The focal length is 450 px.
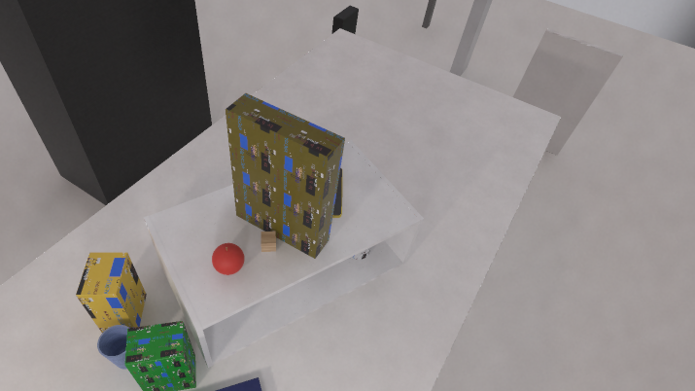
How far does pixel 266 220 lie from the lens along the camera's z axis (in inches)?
34.60

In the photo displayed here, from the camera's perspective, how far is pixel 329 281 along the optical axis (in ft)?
3.430

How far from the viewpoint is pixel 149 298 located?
968 mm

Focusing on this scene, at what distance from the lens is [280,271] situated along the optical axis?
0.853m

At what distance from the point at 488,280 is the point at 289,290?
4.413 ft

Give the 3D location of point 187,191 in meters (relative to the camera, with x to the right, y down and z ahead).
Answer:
(-0.435, -0.011, 1.185)

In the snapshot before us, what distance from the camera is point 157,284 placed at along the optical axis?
3.258ft

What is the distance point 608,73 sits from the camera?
2.345m

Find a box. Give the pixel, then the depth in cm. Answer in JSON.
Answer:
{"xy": [284, 172], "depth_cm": 75.2}

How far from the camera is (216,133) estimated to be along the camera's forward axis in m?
1.347

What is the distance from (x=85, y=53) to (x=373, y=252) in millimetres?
1334

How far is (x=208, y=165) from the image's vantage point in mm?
1256

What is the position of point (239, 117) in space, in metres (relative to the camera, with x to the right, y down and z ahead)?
(-0.175, -0.126, 0.717)

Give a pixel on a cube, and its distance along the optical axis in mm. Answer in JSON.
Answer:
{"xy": [268, 241], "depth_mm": 861}

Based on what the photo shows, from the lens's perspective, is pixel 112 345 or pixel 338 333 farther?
pixel 338 333

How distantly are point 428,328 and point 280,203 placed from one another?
45.9cm
